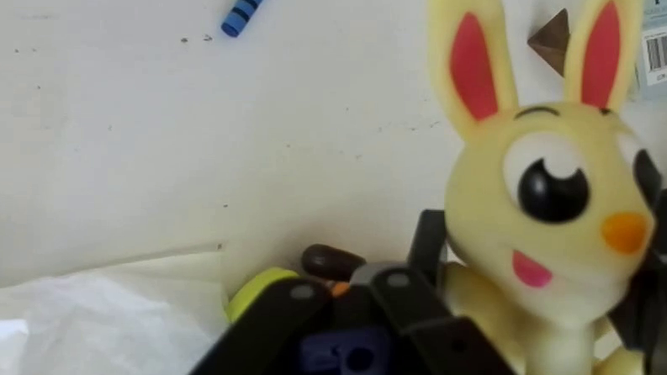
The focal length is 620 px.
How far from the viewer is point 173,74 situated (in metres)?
0.244

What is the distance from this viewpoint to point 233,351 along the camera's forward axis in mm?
106

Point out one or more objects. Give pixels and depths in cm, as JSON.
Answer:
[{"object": "crumpled sheet", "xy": [110, 338], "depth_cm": 23.2}, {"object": "toy", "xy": [551, 195], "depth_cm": 12.7}]

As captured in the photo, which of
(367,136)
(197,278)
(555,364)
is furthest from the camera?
(367,136)

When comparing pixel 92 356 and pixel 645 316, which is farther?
pixel 92 356

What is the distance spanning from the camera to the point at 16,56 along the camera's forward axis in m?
0.219

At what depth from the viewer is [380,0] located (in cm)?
28.9

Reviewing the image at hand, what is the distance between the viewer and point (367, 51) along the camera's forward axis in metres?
0.287

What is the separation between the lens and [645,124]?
43.2 centimetres

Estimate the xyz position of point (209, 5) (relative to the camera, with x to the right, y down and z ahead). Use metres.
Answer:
(-0.049, -0.072, 0.249)

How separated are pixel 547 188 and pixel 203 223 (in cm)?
16.0

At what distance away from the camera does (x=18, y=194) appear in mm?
222

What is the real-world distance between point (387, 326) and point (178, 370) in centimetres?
14.4

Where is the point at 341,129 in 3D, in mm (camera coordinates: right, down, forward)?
(4, -27, 282)

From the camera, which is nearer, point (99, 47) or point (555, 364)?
point (555, 364)

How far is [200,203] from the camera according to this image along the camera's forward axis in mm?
252

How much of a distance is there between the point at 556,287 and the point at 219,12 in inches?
7.06

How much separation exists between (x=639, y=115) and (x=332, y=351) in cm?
39.3
